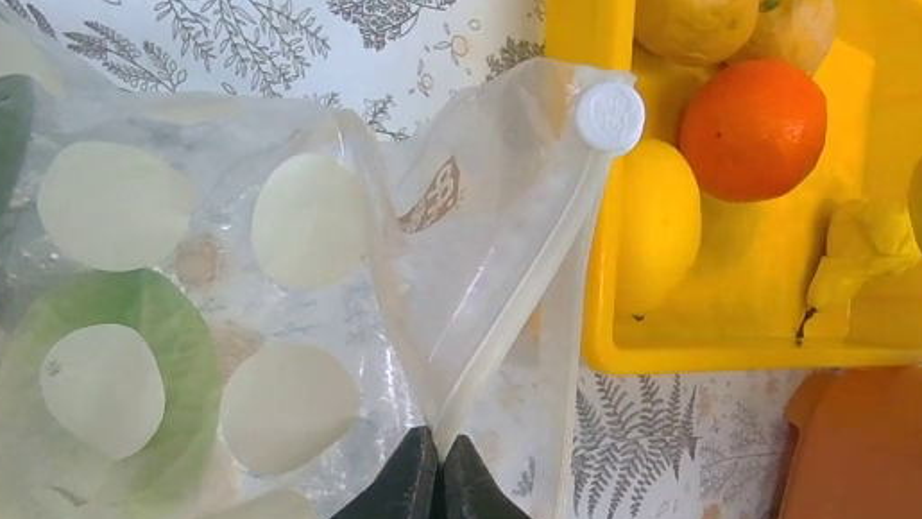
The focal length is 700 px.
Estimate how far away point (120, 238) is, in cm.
22.8
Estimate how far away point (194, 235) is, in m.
0.244
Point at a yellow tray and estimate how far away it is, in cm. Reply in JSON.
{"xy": [892, 77], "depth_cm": 52.5}
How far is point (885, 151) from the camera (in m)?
0.531
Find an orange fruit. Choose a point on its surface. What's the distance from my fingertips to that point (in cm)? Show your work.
Where the fingertips would meet: pixel (439, 447), depth ≈ 14.9 cm
Orange fruit: pixel (752, 133), depth ≈ 36.1 cm
Ahead = object depth − fingertip depth = 36.1 − 14.9 = 21.2 cm
Right of the fingertips ≈ 16.0 cm
Down from the fingertips ≈ -13.7 cm
Straight-line distance = √(ahead² + right² + down²) = √(21.2² + 16.0² + (-13.7)²) = 29.9 cm
